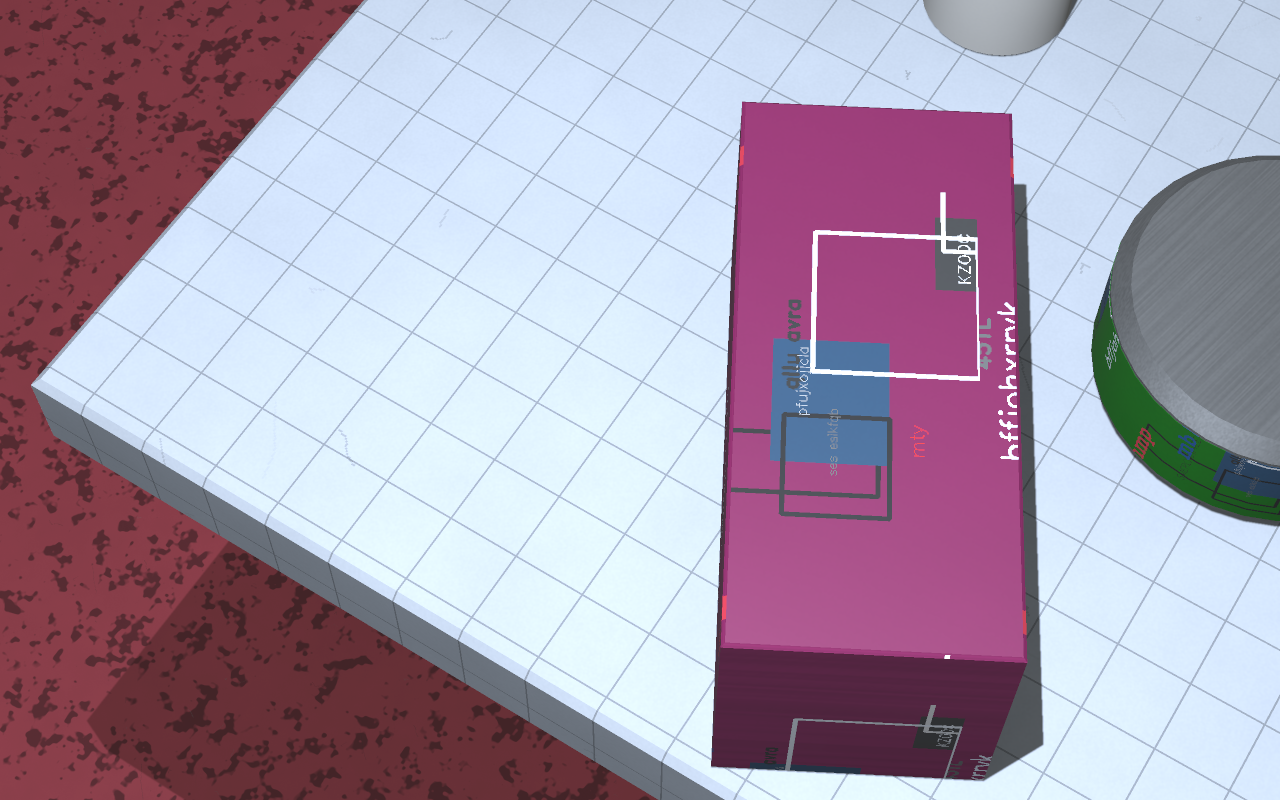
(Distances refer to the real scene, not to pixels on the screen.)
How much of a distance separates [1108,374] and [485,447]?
148 millimetres

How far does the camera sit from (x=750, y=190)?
0.520m

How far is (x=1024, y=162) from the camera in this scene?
1.993 feet

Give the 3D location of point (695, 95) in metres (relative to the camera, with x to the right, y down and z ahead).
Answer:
(0.014, -0.079, 0.617)

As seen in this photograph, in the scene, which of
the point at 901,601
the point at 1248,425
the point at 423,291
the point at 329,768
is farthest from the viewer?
the point at 329,768

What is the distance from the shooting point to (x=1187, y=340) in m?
0.541

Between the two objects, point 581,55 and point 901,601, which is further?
point 581,55

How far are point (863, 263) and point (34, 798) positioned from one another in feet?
3.589

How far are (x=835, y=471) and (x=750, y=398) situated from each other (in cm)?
2.4

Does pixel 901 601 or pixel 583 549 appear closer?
pixel 901 601

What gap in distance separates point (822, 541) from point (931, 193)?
0.088 metres

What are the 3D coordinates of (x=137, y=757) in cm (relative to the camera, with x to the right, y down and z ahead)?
(-31.6, 22.4, 149.3)

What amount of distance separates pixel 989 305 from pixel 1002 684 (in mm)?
82

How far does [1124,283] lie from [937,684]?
0.400ft

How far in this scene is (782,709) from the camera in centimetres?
49.6

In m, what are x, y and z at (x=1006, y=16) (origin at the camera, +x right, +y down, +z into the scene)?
(0.094, -0.098, 0.608)

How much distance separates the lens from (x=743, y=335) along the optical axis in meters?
0.503

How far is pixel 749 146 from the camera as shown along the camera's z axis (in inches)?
20.71

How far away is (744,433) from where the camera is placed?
491 millimetres

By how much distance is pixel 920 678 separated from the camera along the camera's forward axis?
1.566 ft

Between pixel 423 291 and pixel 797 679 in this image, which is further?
pixel 423 291

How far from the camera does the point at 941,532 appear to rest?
1.576 feet

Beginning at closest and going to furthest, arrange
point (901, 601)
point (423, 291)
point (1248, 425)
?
1. point (901, 601)
2. point (1248, 425)
3. point (423, 291)
